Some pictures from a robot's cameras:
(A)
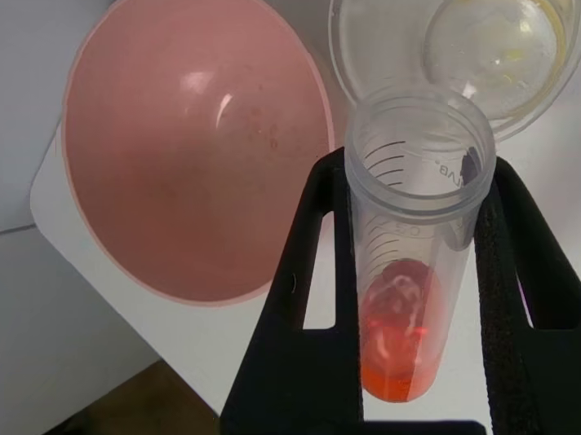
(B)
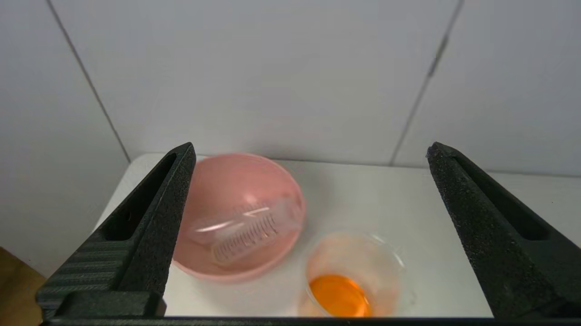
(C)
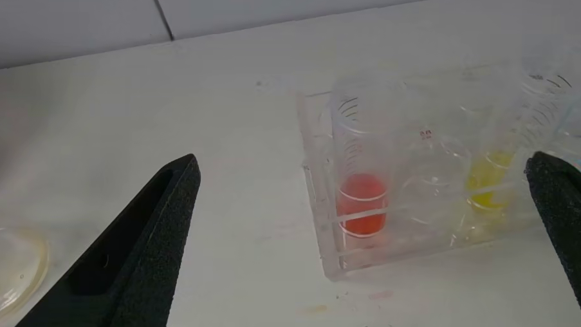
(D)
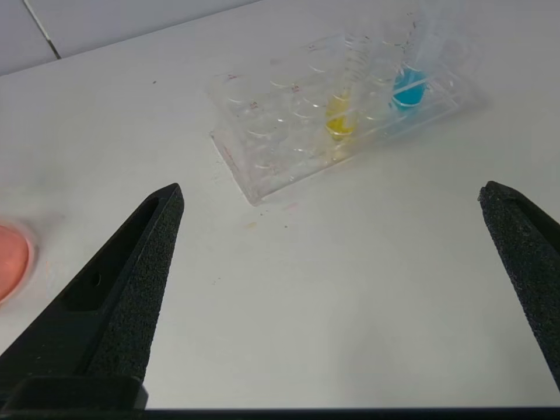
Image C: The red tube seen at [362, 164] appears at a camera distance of 28.2 centimeters.
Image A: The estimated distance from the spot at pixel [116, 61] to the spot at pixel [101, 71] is 0.9 centimeters.
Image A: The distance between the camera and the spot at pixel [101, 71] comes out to 27.8 centimeters.
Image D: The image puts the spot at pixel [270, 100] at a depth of 38.8 centimeters.
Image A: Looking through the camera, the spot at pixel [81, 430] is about 172.9 centimeters away.
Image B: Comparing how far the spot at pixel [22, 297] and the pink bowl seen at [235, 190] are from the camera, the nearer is the pink bowl seen at [235, 190].
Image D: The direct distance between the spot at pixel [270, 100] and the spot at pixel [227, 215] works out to 13.7 centimeters.
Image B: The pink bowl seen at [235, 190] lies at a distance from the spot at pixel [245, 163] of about 3.9 centimeters.
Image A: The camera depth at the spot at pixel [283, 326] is 8.2 centimeters.
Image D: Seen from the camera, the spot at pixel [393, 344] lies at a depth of 27.1 centimeters.
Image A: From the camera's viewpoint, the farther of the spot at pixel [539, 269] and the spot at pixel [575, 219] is the spot at pixel [575, 219].
